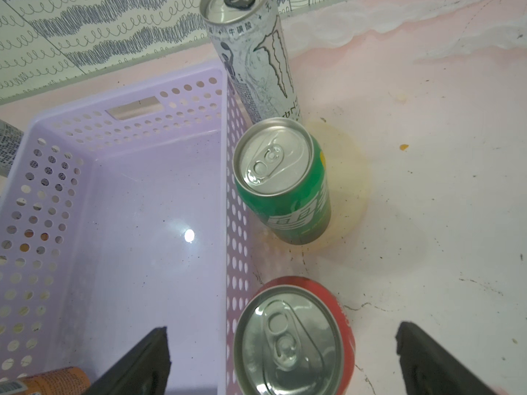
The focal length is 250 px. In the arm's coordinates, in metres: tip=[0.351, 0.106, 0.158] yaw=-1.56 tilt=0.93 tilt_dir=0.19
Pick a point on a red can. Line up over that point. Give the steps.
Red can: at (293, 338)
Going straight down, the gripper lands at: (295, 336)
Offset right in the image ~ -0.001 m
Offset up in the image ~ -0.001 m
Image right, in the arm's axes = (cos(yaw), sin(yaw)) = (cos(-1.56), sin(-1.56)) = (0.011, -1.000)
Image up, in the arm's axes = (-sin(yaw), cos(yaw)) = (1.000, 0.011)
Move = offset right * image right + offset up * image up = -0.001 * (0.011, -1.000) + (-0.001) * (1.000, 0.011) = (-0.001, 0.001) m
New position = tip + move = (0.351, 0.106) + (-0.001, 0.001) = (0.350, 0.107) m
Length of the move = sqrt((-0.001)**2 + 0.001**2) = 0.001 m
Lined up before the move (within 0.02 m)? 0.001 < 0.02, so yes
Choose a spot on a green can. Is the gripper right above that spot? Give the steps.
Green can: at (278, 155)
Going straight down, the gripper lands at: (295, 336)
Offset right in the image ~ -0.009 m
Offset up in the image ~ 0.096 m
Image right, in the arm's axes = (cos(yaw), sin(yaw)) = (cos(-1.56), sin(-1.56)) = (0.011, -1.000)
Image up, in the arm's axes = (-sin(yaw), cos(yaw)) = (1.000, 0.011)
Move = offset right * image right + offset up * image up = -0.009 * (0.011, -1.000) + 0.096 * (1.000, 0.011) = (0.096, 0.010) m
New position = tip + move = (0.351, 0.106) + (0.096, 0.010) = (0.447, 0.116) m
Length of the move = sqrt(0.096**2 + 0.010**2) = 0.097 m
Lined up (within 0.02 m)? 0.097 >= 0.02, so no
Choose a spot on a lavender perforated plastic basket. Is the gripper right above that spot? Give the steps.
Lavender perforated plastic basket: at (115, 251)
Going straight down, the gripper lands at: (295, 336)
Offset right in the image ~ -0.239 m
Offset up in the image ~ 0.077 m
Image right, in the arm's axes = (cos(yaw), sin(yaw)) = (cos(-1.56), sin(-1.56)) = (0.011, -1.000)
Image up, in the arm's axes = (-sin(yaw), cos(yaw)) = (1.000, 0.011)
Move = offset right * image right + offset up * image up = -0.239 * (0.011, -1.000) + 0.077 * (1.000, 0.011) = (0.074, 0.240) m
New position = tip + move = (0.351, 0.106) + (0.074, 0.240) = (0.425, 0.346) m
Length of the move = sqrt(0.074**2 + 0.240**2) = 0.251 m
Lined up (within 0.02 m)? 0.251 >= 0.02, so no
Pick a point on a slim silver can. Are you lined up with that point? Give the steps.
Slim silver can: at (237, 7)
Going straight down, the gripper lands at: (295, 336)
Offset right in the image ~ -0.033 m
Offset up in the image ~ 0.194 m
Image right, in the arm's axes = (cos(yaw), sin(yaw)) = (cos(-1.56), sin(-1.56)) = (0.011, -1.000)
Image up, in the arm's axes = (-sin(yaw), cos(yaw)) = (1.000, 0.011)
Move = offset right * image right + offset up * image up = -0.033 * (0.011, -1.000) + 0.194 * (1.000, 0.011) = (0.194, 0.035) m
New position = tip + move = (0.351, 0.106) + (0.194, 0.035) = (0.545, 0.141) m
Length of the move = sqrt(0.194**2 + 0.035**2) = 0.197 m
Lined up (within 0.02 m)? 0.197 >= 0.02, so no
